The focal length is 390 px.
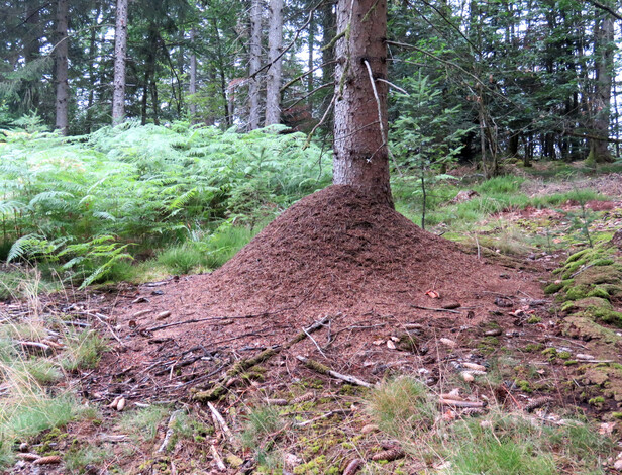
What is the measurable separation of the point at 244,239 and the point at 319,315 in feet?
9.06

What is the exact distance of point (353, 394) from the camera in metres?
1.95

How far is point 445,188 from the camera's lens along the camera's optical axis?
9562 mm

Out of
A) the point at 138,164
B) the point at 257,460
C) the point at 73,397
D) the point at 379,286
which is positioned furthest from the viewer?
the point at 138,164

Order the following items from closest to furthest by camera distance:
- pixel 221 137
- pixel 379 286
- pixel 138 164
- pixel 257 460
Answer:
pixel 257 460 < pixel 379 286 < pixel 138 164 < pixel 221 137

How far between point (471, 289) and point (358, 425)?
1.93 metres

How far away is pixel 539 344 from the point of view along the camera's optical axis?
7.60 feet

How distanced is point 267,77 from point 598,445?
13.2 m

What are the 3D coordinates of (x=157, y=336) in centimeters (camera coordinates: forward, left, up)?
(286, 112, -72)

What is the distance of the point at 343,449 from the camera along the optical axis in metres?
1.56

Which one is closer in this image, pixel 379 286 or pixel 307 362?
pixel 307 362

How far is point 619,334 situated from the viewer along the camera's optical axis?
2404mm

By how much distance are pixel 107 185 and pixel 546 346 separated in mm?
4944

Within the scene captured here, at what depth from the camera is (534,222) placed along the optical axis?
6.85 metres

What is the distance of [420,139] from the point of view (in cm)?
602

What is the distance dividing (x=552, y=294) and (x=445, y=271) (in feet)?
2.82

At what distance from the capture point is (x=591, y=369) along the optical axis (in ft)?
6.38

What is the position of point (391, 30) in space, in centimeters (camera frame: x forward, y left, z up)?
(1374, -282, 724)

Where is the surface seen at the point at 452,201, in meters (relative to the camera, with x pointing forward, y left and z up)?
(8.94, -3.24, 0.82)

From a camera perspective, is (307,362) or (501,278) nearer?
(307,362)

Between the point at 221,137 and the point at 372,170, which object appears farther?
the point at 221,137

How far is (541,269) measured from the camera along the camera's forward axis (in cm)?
404

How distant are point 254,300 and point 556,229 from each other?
515cm
